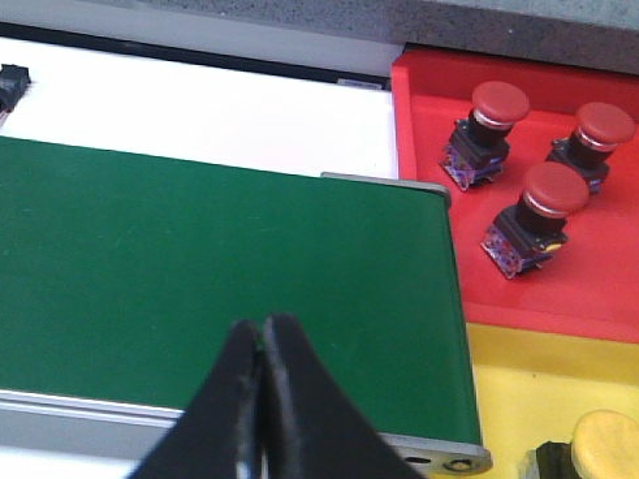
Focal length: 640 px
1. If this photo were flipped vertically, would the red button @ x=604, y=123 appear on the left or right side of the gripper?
Right.
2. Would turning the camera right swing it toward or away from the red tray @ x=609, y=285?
Toward.
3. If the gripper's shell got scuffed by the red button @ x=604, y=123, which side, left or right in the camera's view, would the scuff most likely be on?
Right.
